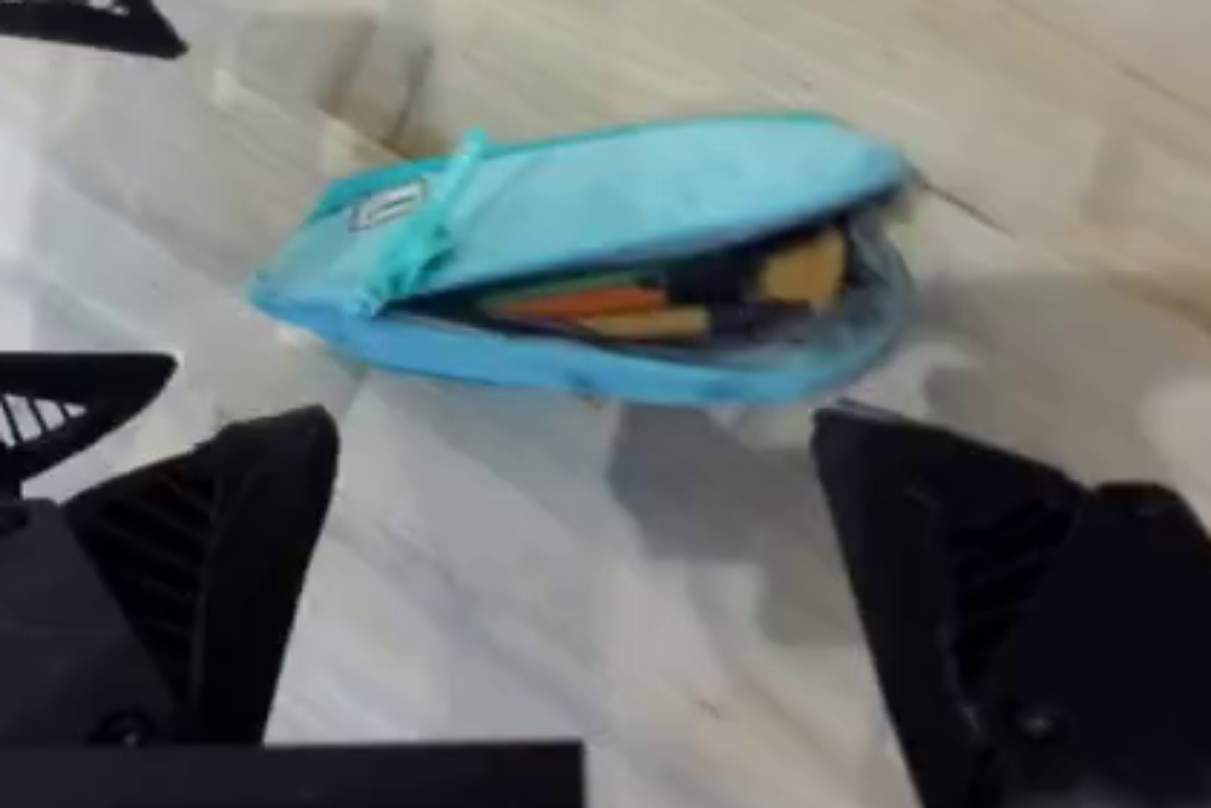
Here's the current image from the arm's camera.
Query: Give me a length estimate for the bag. Report lengths in inches.
Result: 9in
